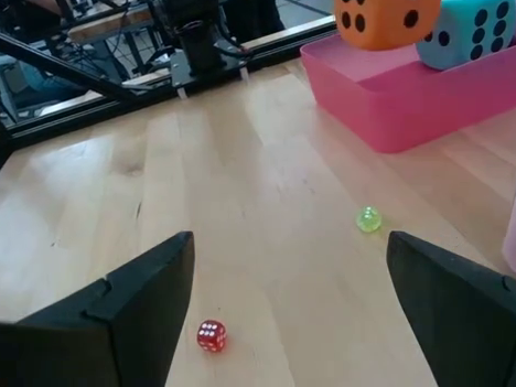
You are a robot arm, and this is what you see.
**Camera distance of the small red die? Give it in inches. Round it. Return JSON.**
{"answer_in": 9}

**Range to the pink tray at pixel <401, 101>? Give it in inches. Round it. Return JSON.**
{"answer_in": 12}

